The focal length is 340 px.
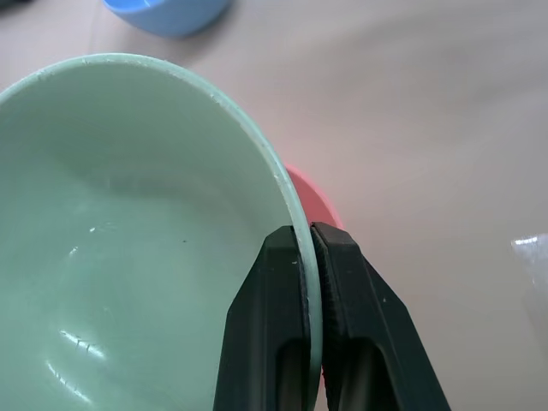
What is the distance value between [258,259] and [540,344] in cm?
14.8

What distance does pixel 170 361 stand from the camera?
123 mm

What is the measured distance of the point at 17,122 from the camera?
4.16 inches

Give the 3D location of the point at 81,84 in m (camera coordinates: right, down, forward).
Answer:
(-0.054, -0.035, 0.094)

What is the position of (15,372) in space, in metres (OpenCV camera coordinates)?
(-0.097, 0.062, 0.127)

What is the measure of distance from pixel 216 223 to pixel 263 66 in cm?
17.9

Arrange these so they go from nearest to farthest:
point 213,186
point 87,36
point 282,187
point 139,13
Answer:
point 282,187 < point 213,186 < point 139,13 < point 87,36

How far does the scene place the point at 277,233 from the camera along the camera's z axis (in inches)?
2.97

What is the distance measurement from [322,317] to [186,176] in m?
0.072

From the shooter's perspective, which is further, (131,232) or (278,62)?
(278,62)

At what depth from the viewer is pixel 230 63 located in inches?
10.63

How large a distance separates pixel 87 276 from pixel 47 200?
0.109 feet

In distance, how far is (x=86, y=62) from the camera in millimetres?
86

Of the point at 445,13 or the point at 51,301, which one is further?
the point at 445,13

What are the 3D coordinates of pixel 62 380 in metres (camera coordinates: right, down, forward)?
(-0.080, 0.066, 0.128)

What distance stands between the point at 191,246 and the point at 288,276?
64 millimetres

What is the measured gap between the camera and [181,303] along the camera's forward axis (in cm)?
12.1

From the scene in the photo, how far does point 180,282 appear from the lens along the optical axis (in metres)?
0.122

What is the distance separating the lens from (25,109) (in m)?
0.102

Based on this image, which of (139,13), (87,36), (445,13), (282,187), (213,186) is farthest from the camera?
(87,36)

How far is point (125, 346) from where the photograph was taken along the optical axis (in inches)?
5.01

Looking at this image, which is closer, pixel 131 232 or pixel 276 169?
pixel 276 169

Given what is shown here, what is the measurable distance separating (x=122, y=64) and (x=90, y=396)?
0.396ft
